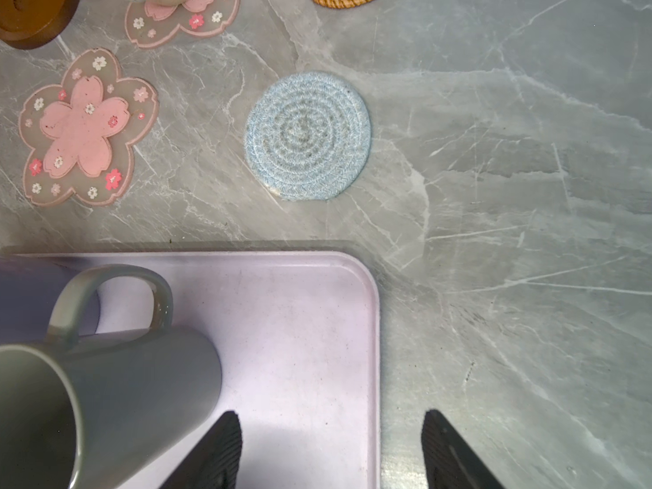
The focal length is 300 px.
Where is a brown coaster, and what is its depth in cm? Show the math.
Position in the image: (85, 119)
Edges: (52, 205), (113, 55)
Size in the image = √((113 - 52)² + (205 - 55)²) = 162 px
Real size ≈ 15.0 cm
Distance = focal length · real size / size in the image = 300 · 15.0 / 162 = 27.8 cm
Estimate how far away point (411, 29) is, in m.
0.25
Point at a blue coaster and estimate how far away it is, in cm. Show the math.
Position in the image: (306, 143)
Edges: (307, 72), (307, 199)
Size in the image = 199 - 72 = 127 px
Real size ≈ 10.3 cm
Distance = focal length · real size / size in the image = 300 · 10.3 / 127 = 24.3 cm
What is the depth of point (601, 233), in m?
0.20
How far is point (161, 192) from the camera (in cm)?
26.6
